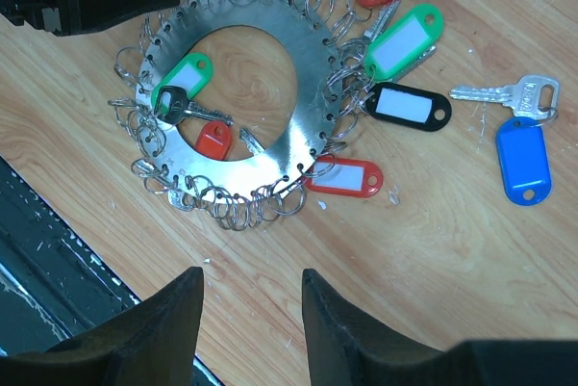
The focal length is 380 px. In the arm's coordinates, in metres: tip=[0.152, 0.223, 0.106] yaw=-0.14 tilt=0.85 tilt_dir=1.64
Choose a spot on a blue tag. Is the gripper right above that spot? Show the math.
Blue tag: at (521, 144)
Where the gripper would land: (290, 253)
Error right in the picture ≈ 0.129 m
Error up in the picture ≈ 0.063 m
Picture right, in the arm's axes = (cos(yaw), sin(yaw)) = (cos(-0.14), sin(-0.14)) = (0.990, -0.140)
Picture up, in the arm's axes = (-sin(yaw), cos(yaw)) = (0.140, 0.990)
Move = error right * picture right + error up * picture up = 0.129 * (0.990, -0.140) + 0.063 * (0.140, 0.990) = (0.137, 0.044) m
New position = tip + move = (0.152, 0.223) + (0.137, 0.044) = (0.289, 0.267) m
Length of the move = sqrt(0.137^2 + 0.044^2) = 0.144 m
Lined up (within 0.02 m)? 0.144 >= 0.02, so no
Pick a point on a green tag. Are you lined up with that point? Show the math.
Green tag: at (418, 29)
Where the gripper would land: (290, 253)
Error right in the picture ≈ 0.075 m
Error up in the picture ≈ 0.129 m
Picture right, in the arm's axes = (cos(yaw), sin(yaw)) = (cos(-0.14), sin(-0.14)) = (0.990, -0.140)
Picture up, in the arm's axes = (-sin(yaw), cos(yaw)) = (0.140, 0.990)
Move = error right * picture right + error up * picture up = 0.075 * (0.990, -0.140) + 0.129 * (0.140, 0.990) = (0.092, 0.117) m
New position = tip + move = (0.152, 0.223) + (0.092, 0.117) = (0.244, 0.340) m
Length of the move = sqrt(0.092^2 + 0.117^2) = 0.149 m
Lined up (within 0.02 m)? 0.149 >= 0.02, so no
